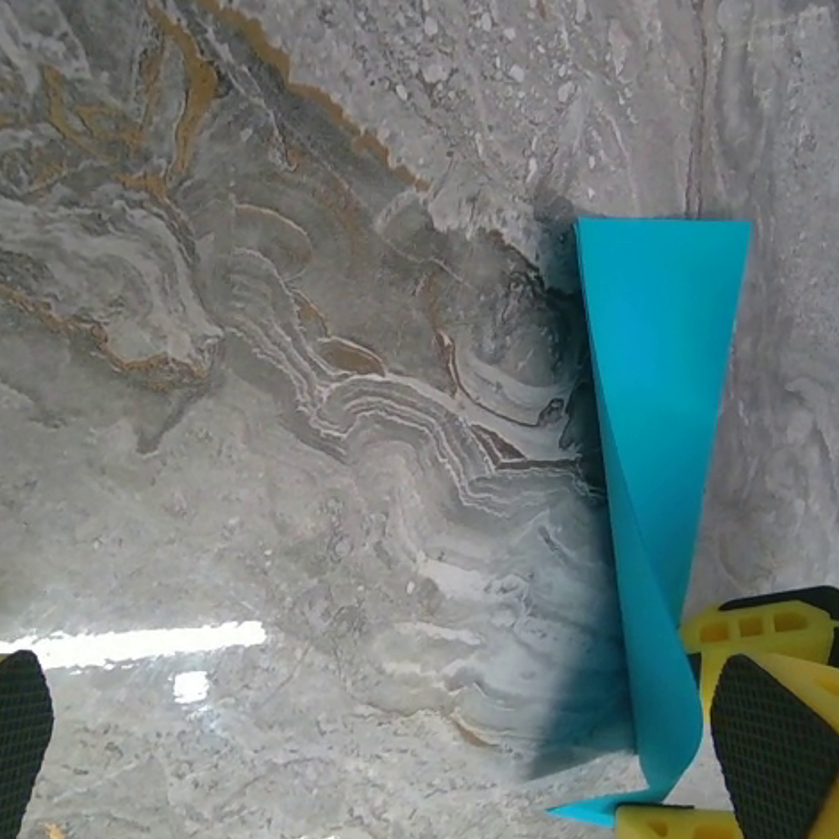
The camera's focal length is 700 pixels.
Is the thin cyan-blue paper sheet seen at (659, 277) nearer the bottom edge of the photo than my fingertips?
no
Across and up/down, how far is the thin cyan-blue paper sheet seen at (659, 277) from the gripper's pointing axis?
76 mm to the right, 27 mm up
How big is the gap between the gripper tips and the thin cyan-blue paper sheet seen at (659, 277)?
145 mm
